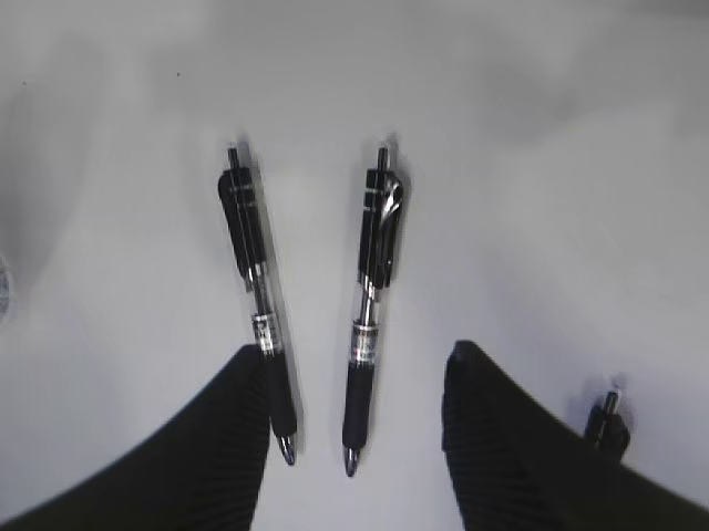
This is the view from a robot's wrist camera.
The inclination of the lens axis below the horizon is 70 deg.
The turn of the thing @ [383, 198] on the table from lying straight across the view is 85 deg.
